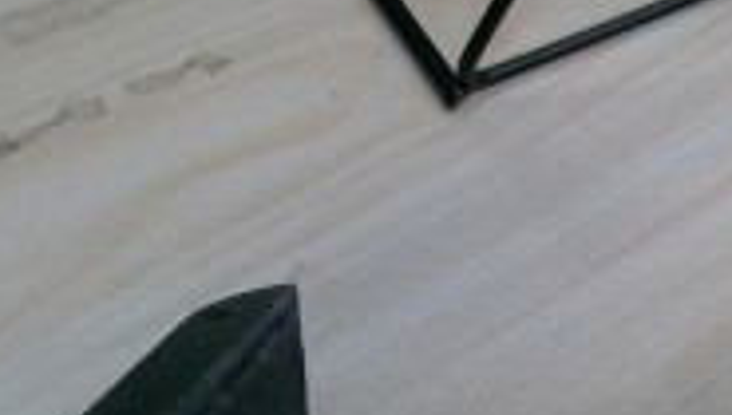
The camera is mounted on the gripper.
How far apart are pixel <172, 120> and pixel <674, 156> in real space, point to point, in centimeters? around 9.4 centimeters
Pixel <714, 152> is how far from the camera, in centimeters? around 16.2 centimeters
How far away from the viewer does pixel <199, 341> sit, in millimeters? around 86 millimeters
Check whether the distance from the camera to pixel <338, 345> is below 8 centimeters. no
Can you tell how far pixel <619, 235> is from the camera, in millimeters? around 153 millimeters
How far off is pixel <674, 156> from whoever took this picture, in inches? around 6.3 inches
